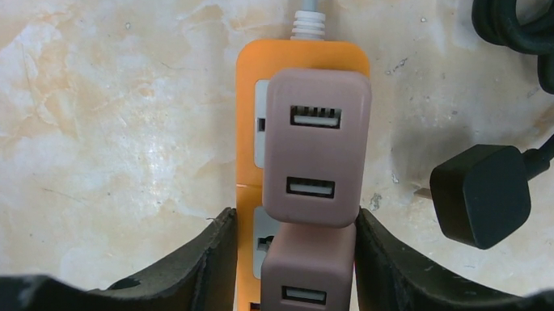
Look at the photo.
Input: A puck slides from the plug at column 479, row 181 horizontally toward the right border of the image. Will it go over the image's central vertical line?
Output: no
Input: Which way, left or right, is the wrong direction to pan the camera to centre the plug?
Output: left
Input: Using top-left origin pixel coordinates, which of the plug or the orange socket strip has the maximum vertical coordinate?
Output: the plug
